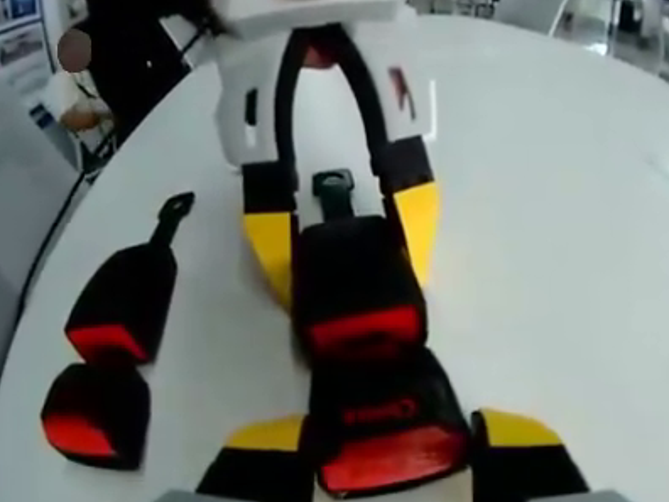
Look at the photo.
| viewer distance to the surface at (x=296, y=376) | 15 cm. |
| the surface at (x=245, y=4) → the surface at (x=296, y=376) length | 14 cm. |
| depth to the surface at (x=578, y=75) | 48 cm. |
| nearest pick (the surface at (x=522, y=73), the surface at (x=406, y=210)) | The surface at (x=406, y=210). |
